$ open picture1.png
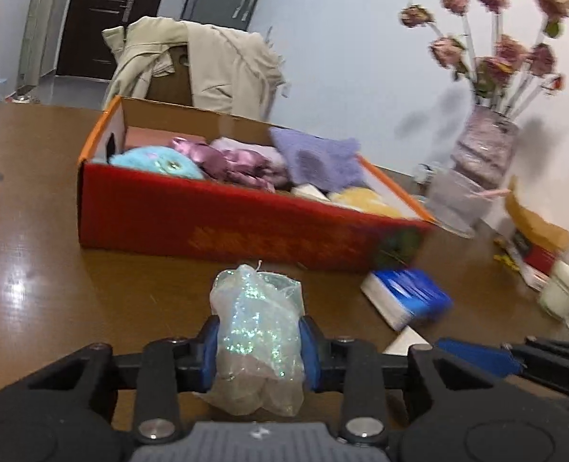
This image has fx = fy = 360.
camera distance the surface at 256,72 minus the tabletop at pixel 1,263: 0.86 meters
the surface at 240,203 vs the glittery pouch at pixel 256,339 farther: the surface at 240,203
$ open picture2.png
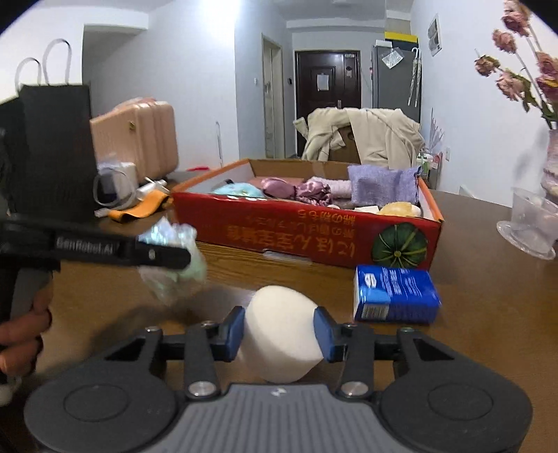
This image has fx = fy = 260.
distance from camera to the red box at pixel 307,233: 0.27 meters
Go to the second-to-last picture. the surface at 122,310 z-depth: 0.21 meters
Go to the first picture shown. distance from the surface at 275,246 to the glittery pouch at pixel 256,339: 0.16 meters
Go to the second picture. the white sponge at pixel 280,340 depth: 0.12 meters
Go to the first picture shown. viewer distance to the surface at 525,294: 0.47 meters
